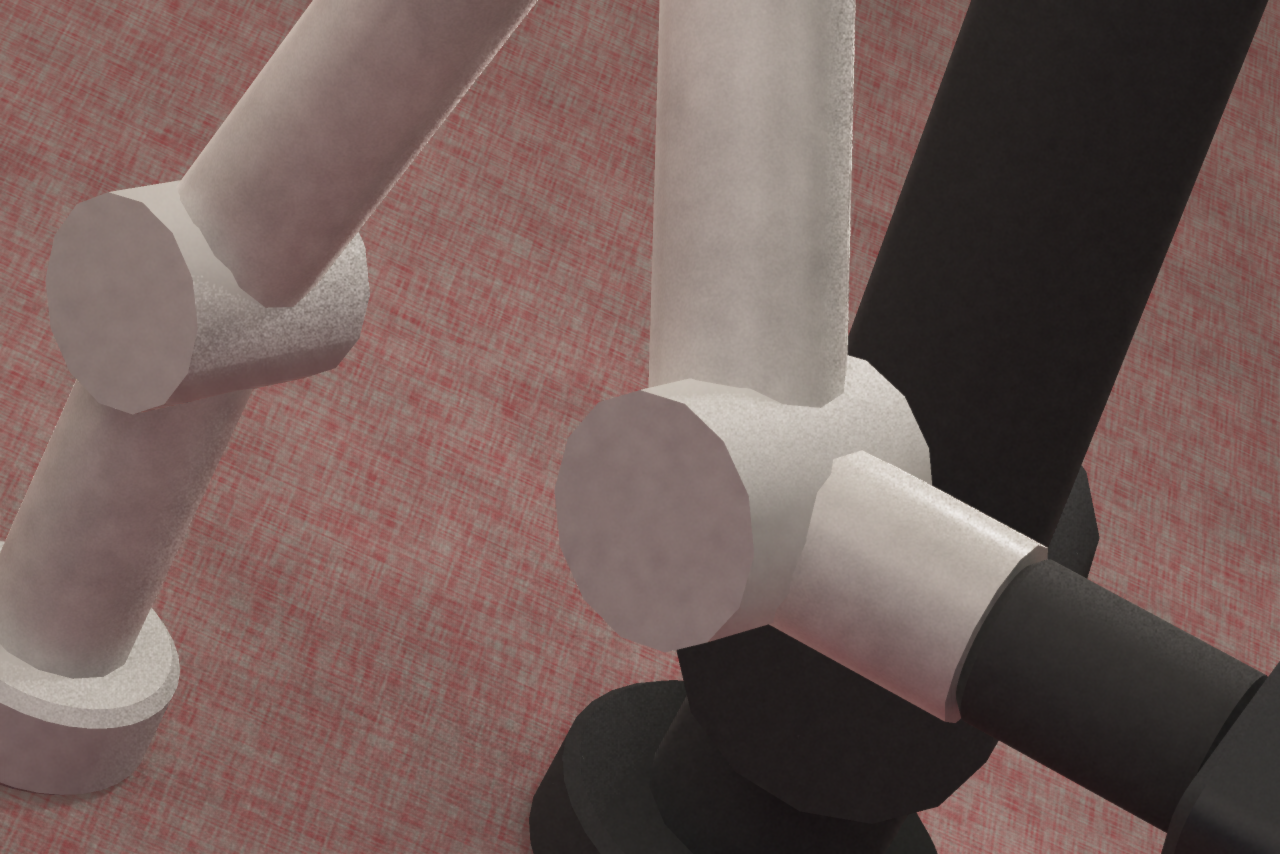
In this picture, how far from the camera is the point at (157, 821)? About 1.42 meters.
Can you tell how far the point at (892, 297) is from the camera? Roughly 1.37 meters.
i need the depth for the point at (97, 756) Around 1.40 meters.
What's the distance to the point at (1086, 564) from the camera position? It's 1.46 meters away.
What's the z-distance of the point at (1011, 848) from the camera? 1.60 meters from the camera.
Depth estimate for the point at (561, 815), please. 1.47 meters or so.
